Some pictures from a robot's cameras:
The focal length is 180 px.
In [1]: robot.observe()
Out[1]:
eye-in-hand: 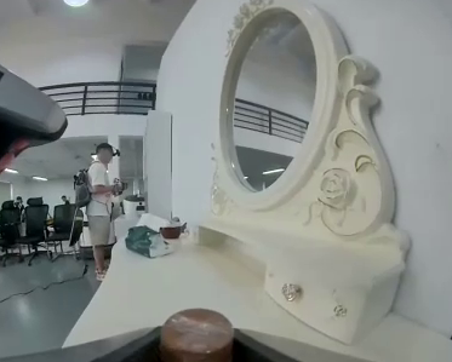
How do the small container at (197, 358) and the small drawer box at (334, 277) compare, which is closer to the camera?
The small container
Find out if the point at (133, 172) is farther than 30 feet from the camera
No
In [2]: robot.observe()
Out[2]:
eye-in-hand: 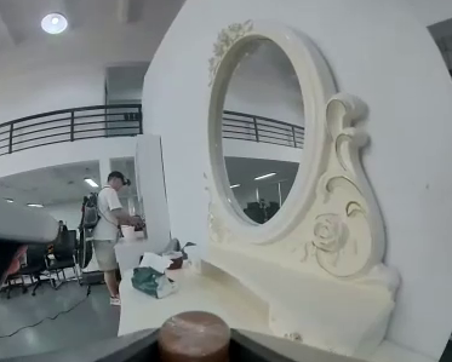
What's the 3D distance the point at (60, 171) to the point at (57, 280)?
About 7.2 feet
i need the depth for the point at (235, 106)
About 2.2 feet
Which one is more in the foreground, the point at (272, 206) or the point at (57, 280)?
The point at (272, 206)
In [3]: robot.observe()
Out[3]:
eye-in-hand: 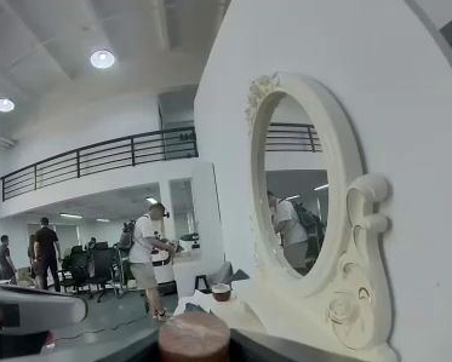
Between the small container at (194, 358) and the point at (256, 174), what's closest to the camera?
The small container at (194, 358)
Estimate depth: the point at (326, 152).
About 1.1 feet
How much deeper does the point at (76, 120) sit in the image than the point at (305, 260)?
About 11.5 feet
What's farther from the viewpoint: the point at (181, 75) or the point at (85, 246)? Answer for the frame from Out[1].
The point at (85, 246)
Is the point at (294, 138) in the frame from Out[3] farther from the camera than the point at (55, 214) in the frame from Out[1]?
No
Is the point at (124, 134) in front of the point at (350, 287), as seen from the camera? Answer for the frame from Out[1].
No
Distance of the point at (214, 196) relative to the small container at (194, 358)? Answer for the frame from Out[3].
About 6.5 feet
